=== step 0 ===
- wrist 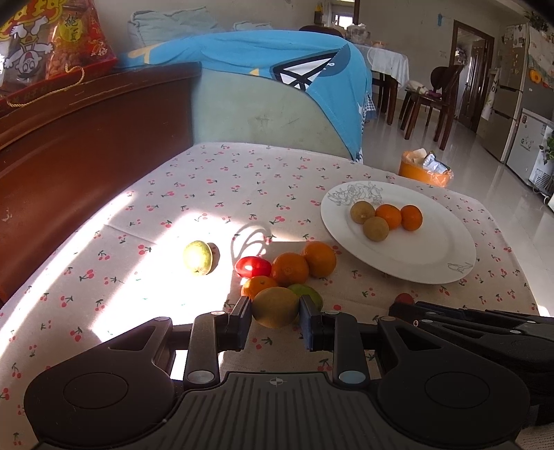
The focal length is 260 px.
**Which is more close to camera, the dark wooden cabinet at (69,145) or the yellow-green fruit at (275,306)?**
the yellow-green fruit

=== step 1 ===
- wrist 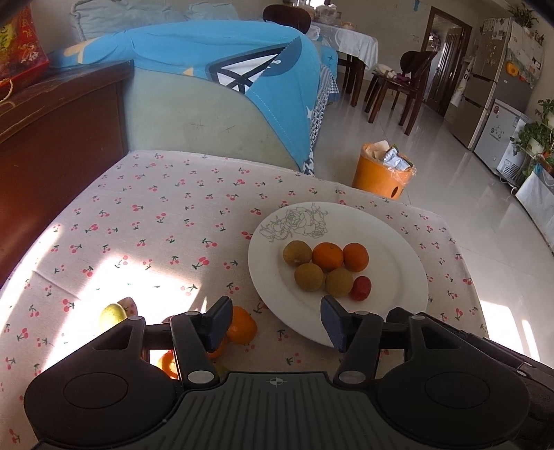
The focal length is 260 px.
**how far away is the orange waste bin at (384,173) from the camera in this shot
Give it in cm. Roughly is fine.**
~73 centimeters

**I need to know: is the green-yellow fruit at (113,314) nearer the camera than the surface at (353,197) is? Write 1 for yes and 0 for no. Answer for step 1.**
1

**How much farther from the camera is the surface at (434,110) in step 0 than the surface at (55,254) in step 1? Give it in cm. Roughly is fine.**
238 centimeters

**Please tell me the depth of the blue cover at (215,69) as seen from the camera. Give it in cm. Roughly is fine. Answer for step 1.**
~30 centimeters

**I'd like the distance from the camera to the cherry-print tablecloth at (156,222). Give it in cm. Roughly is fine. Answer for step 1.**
~29 centimeters

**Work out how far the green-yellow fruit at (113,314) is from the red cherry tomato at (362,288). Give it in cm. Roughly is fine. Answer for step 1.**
~23 centimeters

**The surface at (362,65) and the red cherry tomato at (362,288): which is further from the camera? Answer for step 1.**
the surface at (362,65)

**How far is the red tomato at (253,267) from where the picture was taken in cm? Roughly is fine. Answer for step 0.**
~22 centimeters

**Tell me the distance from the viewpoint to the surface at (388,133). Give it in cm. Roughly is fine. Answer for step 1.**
~182 centimeters

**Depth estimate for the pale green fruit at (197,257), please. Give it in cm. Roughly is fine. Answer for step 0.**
~22 centimeters

